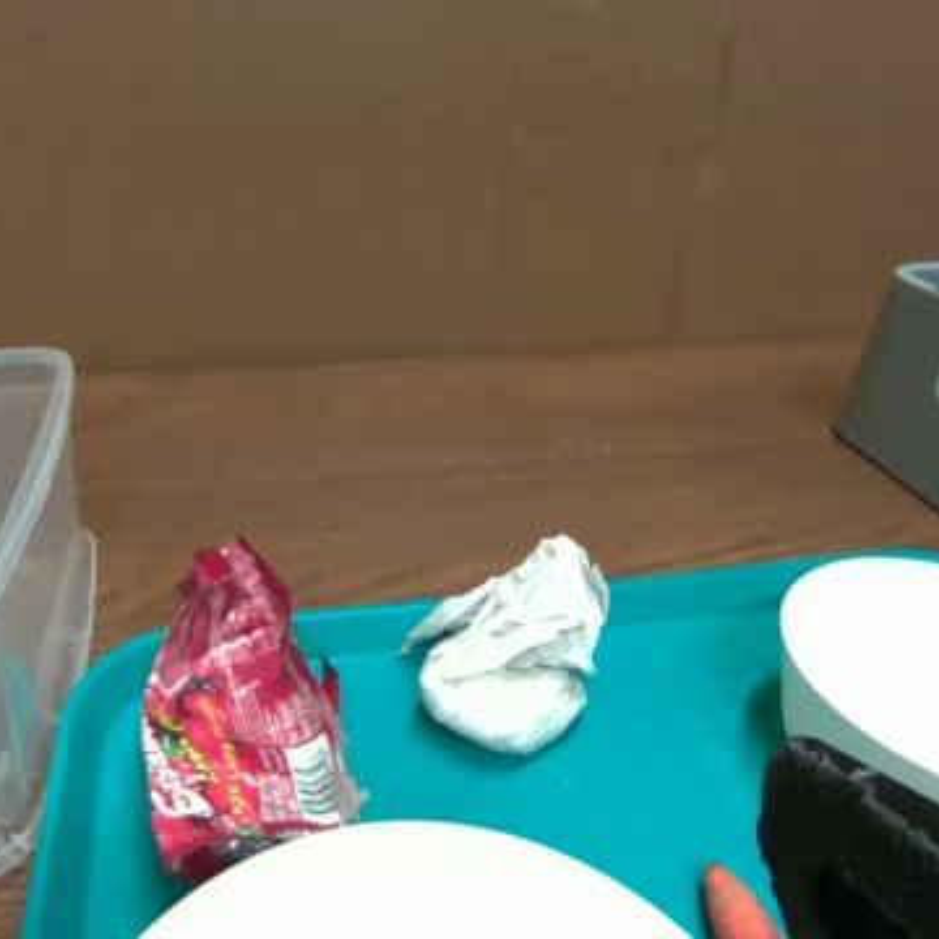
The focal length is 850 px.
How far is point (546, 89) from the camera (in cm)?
54.9
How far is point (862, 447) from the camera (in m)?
0.509
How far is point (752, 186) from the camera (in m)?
0.600
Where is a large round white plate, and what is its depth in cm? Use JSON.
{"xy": [387, 877], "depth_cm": 24.3}
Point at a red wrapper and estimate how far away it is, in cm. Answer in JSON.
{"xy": [251, 786], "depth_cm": 26.4}
